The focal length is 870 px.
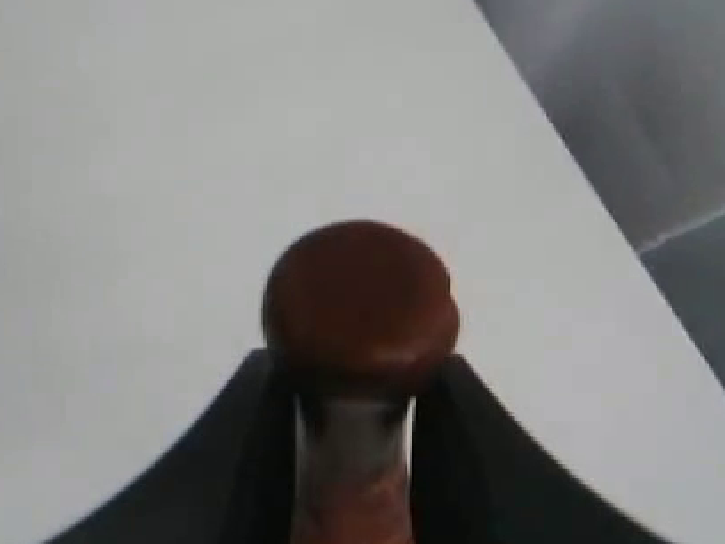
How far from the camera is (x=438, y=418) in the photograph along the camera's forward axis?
0.101m

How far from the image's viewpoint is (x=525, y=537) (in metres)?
0.074

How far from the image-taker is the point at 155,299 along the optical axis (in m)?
0.387

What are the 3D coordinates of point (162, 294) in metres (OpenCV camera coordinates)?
(-0.089, 0.010, 0.389)

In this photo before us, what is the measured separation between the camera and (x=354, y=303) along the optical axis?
0.106 m

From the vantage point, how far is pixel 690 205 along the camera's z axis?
22.58 inches

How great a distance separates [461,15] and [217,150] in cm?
17.6

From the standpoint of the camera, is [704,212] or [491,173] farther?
[704,212]

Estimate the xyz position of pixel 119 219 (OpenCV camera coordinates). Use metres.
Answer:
(-0.110, -0.024, 0.394)

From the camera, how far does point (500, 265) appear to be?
453mm

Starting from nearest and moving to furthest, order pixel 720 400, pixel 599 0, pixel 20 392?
pixel 20 392 < pixel 720 400 < pixel 599 0

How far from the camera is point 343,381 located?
0.102 m

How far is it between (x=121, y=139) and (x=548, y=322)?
229 millimetres

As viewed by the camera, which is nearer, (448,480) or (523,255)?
(448,480)

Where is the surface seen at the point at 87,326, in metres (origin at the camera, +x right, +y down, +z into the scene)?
(-0.117, 0.023, 0.374)

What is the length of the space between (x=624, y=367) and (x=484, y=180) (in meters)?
0.120

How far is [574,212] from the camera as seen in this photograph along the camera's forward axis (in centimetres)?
48.1

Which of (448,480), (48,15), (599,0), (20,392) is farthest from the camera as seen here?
(599,0)

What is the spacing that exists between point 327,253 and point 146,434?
27.9 centimetres

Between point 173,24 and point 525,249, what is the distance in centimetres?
21.6

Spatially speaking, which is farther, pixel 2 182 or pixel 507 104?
pixel 507 104

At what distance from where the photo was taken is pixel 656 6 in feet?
1.732

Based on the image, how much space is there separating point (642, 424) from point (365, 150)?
7.68 inches
